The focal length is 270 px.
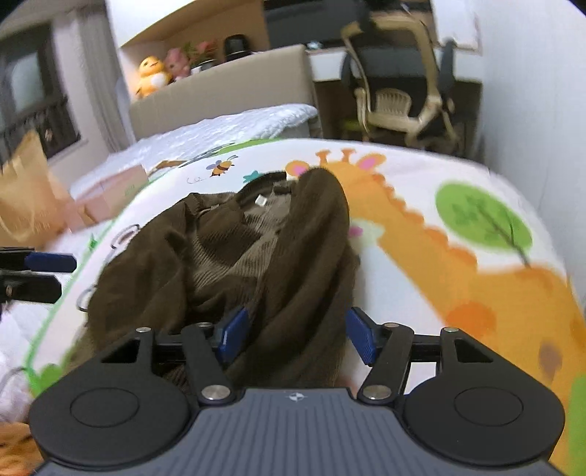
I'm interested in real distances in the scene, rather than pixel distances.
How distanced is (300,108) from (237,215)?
3.340 feet

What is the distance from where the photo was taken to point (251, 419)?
0.05 metres

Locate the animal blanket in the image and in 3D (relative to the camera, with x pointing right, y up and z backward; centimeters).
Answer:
[458, 190], at (22.1, 8.1, -32.6)

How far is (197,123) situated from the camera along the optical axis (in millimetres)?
1452

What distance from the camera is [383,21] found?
0.69 meters

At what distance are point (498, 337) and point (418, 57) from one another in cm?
130.0

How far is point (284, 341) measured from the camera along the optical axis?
5.93 inches

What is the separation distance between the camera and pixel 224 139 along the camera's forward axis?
2.790 ft

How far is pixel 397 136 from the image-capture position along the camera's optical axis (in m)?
1.05

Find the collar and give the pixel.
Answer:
(264, 183)

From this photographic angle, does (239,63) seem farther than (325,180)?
Yes

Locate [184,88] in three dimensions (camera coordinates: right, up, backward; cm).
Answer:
(-69.8, 98.7, -136.8)

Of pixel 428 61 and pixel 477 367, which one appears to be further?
pixel 428 61

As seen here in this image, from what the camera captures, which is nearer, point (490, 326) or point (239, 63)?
point (490, 326)

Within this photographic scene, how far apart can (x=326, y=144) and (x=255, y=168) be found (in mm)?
147

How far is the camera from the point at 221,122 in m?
1.21

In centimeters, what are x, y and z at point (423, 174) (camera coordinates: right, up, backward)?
(18.8, 11.2, -37.1)

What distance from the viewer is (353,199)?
1.166ft

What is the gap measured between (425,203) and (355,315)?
0.25 meters
